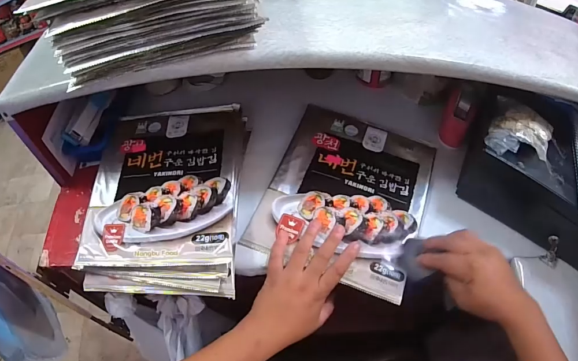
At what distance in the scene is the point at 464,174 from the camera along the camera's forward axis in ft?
1.574

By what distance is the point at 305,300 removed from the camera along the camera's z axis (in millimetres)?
391

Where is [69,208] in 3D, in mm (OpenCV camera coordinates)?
(-345, 33, 485)

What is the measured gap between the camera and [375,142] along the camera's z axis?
52.5cm

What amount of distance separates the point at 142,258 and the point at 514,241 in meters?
0.510

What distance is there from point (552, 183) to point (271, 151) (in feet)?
1.302

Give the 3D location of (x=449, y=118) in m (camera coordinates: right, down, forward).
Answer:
(0.249, -0.105, 0.512)

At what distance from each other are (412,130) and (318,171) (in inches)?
7.06

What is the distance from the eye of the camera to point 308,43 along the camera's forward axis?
359mm

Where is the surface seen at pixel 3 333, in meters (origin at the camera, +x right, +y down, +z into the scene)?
(-0.371, 0.182, 0.318)

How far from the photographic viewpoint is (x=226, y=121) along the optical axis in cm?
52.1

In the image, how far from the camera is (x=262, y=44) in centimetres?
35.7

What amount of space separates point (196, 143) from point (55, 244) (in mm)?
266

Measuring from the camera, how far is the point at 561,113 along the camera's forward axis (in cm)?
45.4

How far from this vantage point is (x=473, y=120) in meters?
0.502

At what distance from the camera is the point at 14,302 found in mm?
363
